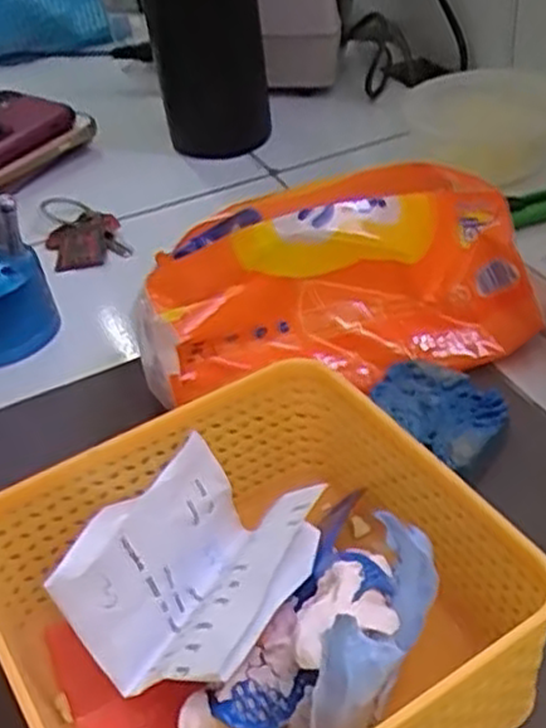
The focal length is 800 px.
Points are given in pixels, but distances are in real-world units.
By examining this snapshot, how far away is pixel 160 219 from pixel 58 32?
1.131 ft

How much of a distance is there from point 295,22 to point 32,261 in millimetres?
277

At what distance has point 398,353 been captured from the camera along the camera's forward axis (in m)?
0.35

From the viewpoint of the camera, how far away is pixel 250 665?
0.720 feet

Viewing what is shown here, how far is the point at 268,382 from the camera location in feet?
0.90

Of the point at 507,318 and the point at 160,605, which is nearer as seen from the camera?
the point at 160,605

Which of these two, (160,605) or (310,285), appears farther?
(310,285)

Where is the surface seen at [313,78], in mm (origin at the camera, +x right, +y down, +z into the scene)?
(32, -206, 616)

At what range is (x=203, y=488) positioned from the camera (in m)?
0.26

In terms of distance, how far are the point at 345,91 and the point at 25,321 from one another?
347 mm

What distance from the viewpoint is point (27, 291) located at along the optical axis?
400 millimetres

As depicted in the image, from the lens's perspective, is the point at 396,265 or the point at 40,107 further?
the point at 40,107

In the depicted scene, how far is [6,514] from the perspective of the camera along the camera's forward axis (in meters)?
0.25

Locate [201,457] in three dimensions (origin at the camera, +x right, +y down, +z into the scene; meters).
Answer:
(-0.022, 0.031, 0.260)

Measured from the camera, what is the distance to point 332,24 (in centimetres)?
58.8

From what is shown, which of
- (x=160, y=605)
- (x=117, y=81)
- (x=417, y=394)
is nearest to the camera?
(x=160, y=605)

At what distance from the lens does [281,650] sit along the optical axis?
22.3 cm

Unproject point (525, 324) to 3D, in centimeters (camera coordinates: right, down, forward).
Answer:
(11.2, -1.7, 35.1)

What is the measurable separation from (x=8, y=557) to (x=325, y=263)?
0.17 meters

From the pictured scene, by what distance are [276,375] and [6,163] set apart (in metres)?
0.33

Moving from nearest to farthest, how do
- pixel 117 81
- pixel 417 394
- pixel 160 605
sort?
pixel 160 605, pixel 417 394, pixel 117 81

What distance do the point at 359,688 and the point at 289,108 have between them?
508mm

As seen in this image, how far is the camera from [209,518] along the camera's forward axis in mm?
265
